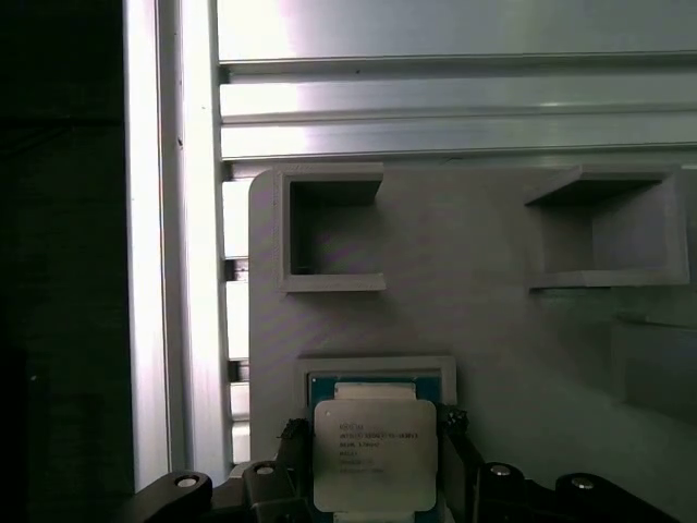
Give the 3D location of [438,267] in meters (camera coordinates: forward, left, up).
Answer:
(0.168, -0.036, 0.000)

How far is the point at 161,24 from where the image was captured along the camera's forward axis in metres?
0.17

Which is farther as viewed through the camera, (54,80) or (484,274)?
(54,80)

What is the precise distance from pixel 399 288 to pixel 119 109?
1.07 m

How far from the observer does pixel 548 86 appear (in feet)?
0.59

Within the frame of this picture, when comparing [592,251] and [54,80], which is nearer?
[592,251]

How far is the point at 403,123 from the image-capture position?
0.582ft

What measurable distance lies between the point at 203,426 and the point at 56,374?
102.8 cm

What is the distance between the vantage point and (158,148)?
172mm

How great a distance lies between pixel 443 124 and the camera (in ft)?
0.58

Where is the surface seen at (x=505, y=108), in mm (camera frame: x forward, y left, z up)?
(179, -66, 67)

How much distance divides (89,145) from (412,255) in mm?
1080

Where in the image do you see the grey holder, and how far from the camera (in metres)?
(479,316), 0.168 metres

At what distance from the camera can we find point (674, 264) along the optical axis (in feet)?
0.43

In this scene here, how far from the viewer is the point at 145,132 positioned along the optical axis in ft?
0.56

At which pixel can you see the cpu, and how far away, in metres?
(376, 451), 0.143 metres

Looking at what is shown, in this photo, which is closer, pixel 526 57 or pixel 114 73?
pixel 526 57

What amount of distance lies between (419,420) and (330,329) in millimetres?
47

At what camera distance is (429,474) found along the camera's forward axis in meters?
0.14
